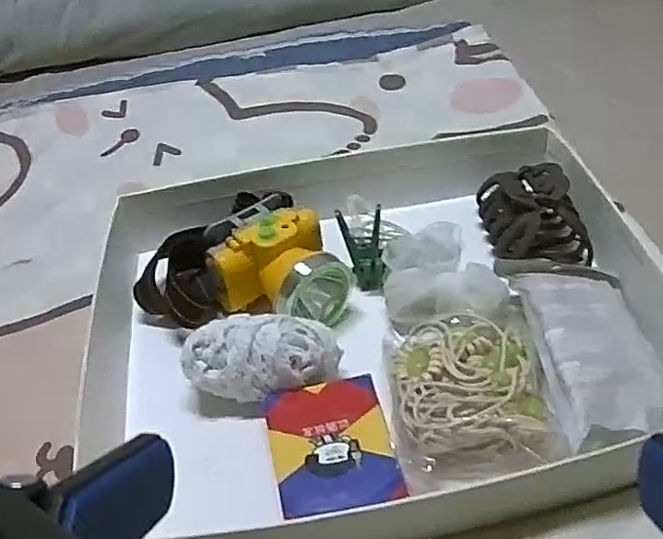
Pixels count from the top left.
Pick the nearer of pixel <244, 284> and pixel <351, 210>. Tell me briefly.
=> Pixel <244, 284>, it seems.
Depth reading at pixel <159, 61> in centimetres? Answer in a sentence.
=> That's 79.0 cm.
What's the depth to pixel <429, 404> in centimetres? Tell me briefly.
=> 35.1 cm.
